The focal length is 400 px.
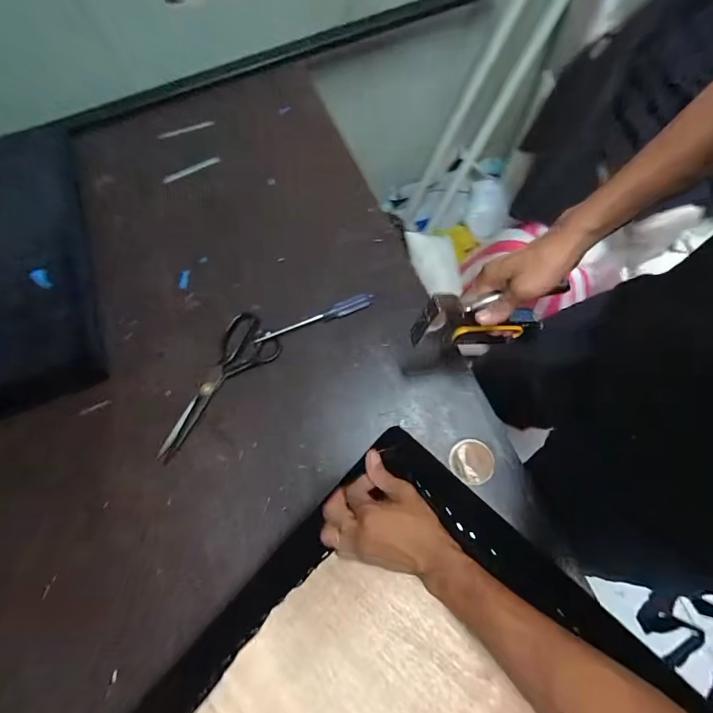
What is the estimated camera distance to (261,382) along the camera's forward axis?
602mm

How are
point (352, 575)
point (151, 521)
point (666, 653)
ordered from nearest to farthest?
point (352, 575)
point (151, 521)
point (666, 653)

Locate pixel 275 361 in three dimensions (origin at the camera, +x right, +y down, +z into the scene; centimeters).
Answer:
(-12.5, 0.8, 61.0)

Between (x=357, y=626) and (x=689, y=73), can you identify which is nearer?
(x=357, y=626)

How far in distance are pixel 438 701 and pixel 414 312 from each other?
18.85 inches

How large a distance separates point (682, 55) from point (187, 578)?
132.7 cm

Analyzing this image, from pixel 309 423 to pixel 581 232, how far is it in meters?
0.409

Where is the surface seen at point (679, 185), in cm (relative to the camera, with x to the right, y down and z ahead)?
(29.6, -15.6, 36.6)

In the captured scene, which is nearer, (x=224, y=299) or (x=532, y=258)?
(x=532, y=258)

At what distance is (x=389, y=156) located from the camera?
1.279 m

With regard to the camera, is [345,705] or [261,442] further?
[261,442]

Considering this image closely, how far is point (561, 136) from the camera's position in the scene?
93.7 cm

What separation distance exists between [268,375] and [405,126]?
97.4 cm

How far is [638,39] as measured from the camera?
0.874 meters

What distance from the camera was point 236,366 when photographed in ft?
2.016

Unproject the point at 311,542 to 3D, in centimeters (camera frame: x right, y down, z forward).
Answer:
(-5.4, 22.6, 48.6)

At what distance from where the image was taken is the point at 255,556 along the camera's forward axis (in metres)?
0.512

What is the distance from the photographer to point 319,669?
17.26 inches

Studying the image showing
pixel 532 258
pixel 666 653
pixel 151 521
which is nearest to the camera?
pixel 532 258

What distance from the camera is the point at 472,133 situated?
125.0 cm

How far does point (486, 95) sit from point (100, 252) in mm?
1095

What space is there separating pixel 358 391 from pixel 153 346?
33.8 cm

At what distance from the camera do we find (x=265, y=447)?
22.46 inches
